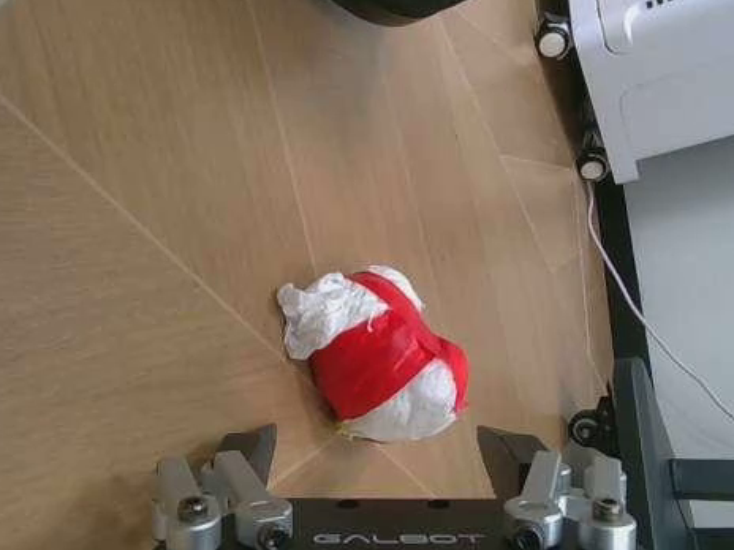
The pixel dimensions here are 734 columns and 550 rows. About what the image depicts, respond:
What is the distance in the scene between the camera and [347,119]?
352mm

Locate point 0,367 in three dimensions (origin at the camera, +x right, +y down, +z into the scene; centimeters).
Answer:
(-9.1, 2.3, 14.9)

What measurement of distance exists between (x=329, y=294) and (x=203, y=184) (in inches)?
2.53

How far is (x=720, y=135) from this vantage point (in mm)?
1093

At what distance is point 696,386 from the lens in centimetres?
104.7

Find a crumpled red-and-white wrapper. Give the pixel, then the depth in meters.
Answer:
(374, 351), 0.240 meters

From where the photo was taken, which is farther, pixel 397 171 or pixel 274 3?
pixel 397 171

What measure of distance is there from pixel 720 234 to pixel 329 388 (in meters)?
1.187

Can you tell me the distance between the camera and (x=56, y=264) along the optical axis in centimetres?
16.8

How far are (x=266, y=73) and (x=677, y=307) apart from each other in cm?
107.4

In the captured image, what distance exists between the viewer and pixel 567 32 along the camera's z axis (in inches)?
39.89

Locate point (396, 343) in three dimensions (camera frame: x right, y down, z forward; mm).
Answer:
(11, 27, 240)

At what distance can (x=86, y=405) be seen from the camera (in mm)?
168

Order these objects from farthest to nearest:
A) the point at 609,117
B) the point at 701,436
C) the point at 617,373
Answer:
the point at 609,117 > the point at 701,436 > the point at 617,373

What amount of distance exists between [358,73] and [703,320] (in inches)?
38.45

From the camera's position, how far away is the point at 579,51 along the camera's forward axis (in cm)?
100.4

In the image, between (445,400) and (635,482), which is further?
(635,482)

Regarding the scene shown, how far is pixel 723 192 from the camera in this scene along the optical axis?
1.261 meters
